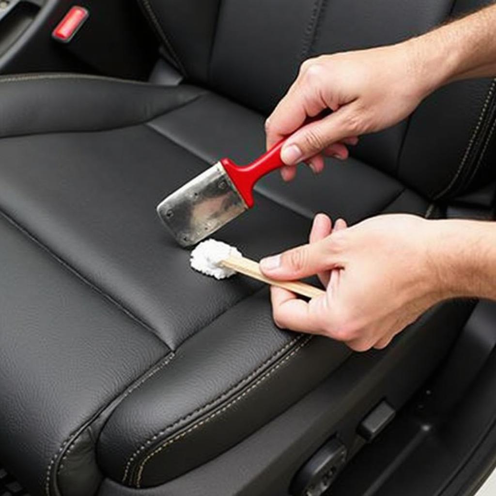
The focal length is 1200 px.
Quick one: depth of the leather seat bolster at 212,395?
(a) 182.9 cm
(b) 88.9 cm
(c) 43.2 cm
b
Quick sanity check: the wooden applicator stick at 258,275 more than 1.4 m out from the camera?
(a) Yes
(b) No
b
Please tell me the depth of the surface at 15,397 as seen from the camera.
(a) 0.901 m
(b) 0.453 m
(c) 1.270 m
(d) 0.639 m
a
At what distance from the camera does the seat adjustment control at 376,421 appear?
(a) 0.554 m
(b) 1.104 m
b
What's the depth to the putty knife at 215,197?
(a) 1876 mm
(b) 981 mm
b
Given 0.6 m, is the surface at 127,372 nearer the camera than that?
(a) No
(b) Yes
a
